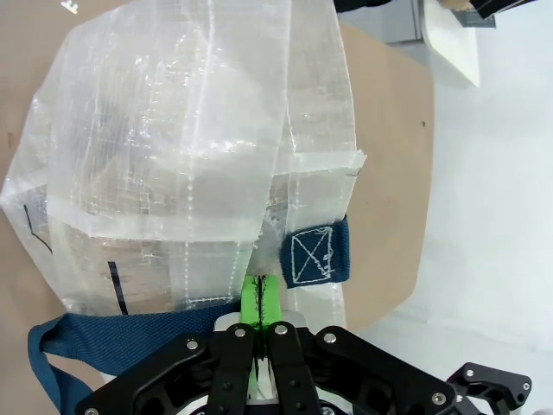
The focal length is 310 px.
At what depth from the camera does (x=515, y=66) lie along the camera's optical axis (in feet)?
2.887

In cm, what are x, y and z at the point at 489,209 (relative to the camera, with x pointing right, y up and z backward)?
(82.7, 5.1, -106.0)

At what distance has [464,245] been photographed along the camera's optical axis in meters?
1.147

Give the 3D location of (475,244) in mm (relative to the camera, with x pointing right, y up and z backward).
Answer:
(792, -89, -1111)

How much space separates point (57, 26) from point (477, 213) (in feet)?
4.441

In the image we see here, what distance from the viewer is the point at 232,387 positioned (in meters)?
0.081

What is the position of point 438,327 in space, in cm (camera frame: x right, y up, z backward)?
(70.8, -47.5, -124.3)

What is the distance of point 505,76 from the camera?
0.922 m

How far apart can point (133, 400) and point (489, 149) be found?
1335 mm

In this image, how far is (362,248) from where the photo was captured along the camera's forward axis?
56.5cm

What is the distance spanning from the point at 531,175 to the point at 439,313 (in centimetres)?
71.3

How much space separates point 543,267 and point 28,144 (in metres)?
1.451

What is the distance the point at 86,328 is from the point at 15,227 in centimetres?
16.6

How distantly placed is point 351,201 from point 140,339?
1.410 ft

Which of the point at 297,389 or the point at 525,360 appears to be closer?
the point at 297,389

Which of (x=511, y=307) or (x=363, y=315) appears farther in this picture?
(x=511, y=307)

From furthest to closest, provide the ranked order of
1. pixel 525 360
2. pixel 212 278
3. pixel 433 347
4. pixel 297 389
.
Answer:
pixel 433 347 → pixel 525 360 → pixel 212 278 → pixel 297 389

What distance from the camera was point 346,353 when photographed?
0.097m

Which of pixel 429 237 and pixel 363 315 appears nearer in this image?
pixel 363 315

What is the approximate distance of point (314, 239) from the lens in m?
0.155

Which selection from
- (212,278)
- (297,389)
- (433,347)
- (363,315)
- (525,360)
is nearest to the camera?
(297,389)

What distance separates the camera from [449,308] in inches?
47.36

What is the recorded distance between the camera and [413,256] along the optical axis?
737 mm
